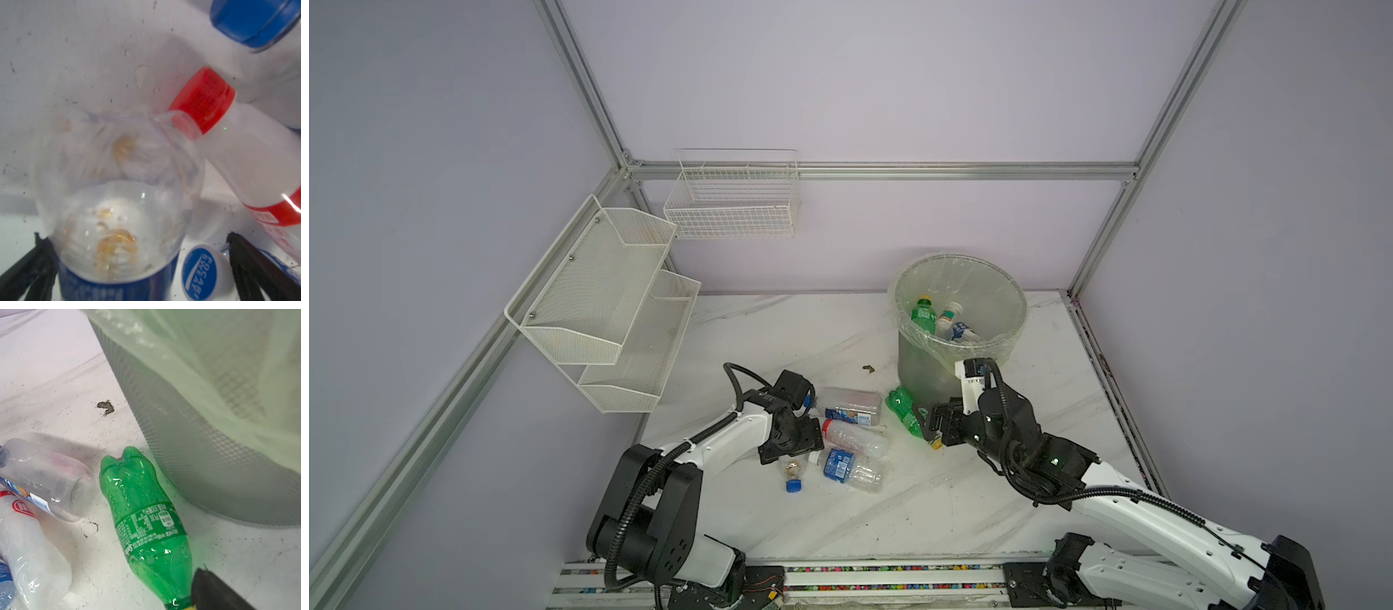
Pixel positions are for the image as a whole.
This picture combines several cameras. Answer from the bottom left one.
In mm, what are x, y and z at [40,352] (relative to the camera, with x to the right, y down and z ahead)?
(-224, -209, 468)

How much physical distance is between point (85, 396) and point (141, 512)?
22.8 cm

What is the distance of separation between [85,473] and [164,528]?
4.34 inches

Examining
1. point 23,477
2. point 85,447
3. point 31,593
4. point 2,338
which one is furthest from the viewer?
point 2,338

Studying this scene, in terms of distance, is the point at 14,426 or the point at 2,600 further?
the point at 14,426

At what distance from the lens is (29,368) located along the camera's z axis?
452 millimetres

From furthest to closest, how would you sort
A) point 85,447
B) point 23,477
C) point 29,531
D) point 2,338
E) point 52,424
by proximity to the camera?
point 2,338, point 52,424, point 85,447, point 23,477, point 29,531

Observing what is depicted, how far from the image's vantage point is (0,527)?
0.258 meters

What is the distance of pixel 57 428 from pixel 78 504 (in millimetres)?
144

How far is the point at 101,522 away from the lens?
11.85 inches

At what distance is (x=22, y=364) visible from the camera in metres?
0.464

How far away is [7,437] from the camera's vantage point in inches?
15.14

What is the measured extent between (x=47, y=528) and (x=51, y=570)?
0.283 feet

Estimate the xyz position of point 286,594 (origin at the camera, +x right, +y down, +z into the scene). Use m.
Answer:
(0.104, 0.103, 0.257)

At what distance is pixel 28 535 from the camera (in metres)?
0.246

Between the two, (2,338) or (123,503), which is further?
(2,338)

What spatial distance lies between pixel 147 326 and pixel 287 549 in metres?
0.255

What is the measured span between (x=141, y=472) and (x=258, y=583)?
131mm

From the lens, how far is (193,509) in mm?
296

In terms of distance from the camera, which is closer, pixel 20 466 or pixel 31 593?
pixel 31 593

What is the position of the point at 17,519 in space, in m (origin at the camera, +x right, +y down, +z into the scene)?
(-0.149, 0.066, 0.258)

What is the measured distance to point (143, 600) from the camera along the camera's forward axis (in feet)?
0.864

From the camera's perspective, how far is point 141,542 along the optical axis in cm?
22.7
